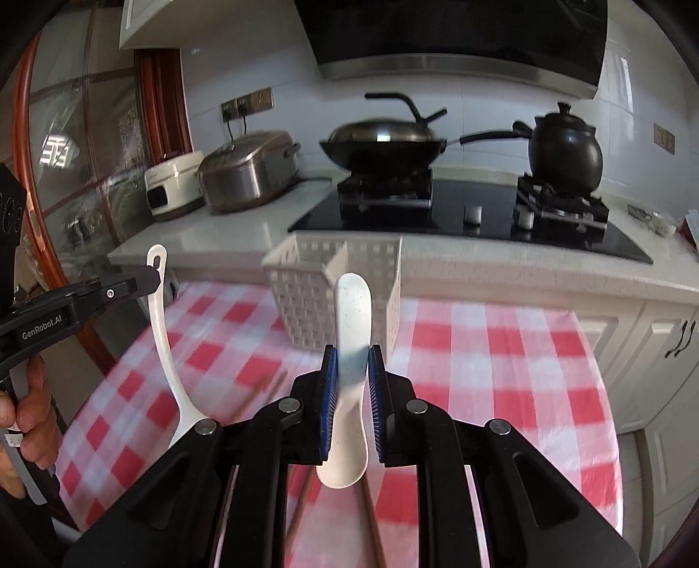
Tell me the distance from the camera to the red-and-white checked cloth at pixel 503,372. Round it. Don't use digits.
thirty centimetres
Tell me the distance from the camera to the white appliance at pixel 171,183. Round it. Don't use digits.
seventy-five centimetres
Tell me the distance from the camera to the wok at pixel 380,143. Round it. Don't use digits.
forty-six centimetres
Tell me the distance from the camera to the white counter at pixel 524,270. Round it. Don't use digits.
thirty-four centimetres
Tell me the distance from the camera to the white slotted utensil basket at pixel 306,305. Round it. Don't use digits.
thirty-two centimetres
Tell me the distance from the camera to the steel cooker at pixel 249,170. Round it. Don't use digits.
sixty-four centimetres
The white ceramic spoon at pixel 352,318 or the surface at 145,432, which one's closer?
the white ceramic spoon at pixel 352,318
